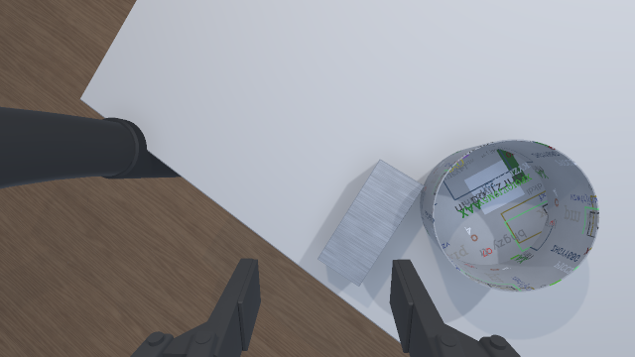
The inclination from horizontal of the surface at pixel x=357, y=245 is 0 deg.
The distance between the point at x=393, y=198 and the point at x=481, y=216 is 0.120m.
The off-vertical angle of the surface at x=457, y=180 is 90 deg.
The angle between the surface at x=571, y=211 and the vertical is 0 deg.
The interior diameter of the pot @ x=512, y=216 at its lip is 0.145m.
